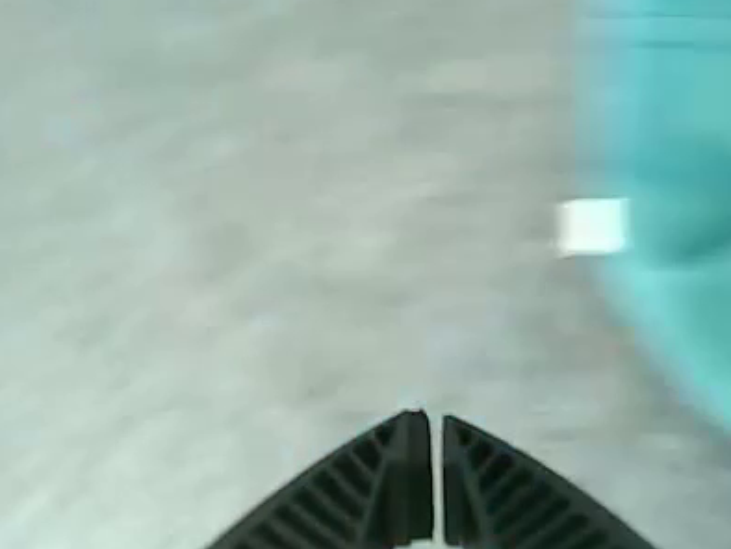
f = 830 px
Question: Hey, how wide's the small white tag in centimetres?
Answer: 1.9 cm.

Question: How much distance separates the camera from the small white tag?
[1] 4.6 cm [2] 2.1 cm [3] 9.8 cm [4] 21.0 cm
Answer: 4

